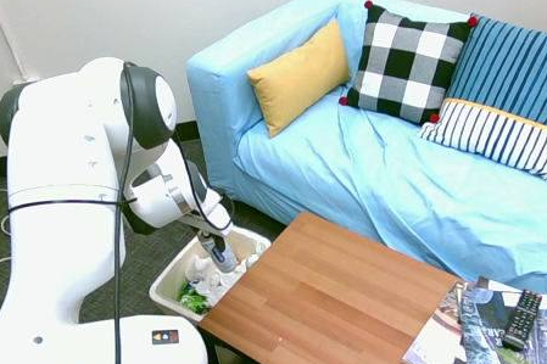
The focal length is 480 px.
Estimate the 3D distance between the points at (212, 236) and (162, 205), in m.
0.255
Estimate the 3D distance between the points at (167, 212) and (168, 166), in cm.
9.6
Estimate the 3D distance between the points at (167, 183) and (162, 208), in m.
0.053
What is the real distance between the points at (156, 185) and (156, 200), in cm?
3.2
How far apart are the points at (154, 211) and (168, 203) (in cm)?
3.3
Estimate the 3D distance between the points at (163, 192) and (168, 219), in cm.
5.7
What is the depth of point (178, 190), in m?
0.971
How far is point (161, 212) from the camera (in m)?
0.967
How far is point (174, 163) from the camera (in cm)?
98.8
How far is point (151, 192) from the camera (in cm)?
96.3
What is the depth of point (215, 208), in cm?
110.8
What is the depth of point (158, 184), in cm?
97.0
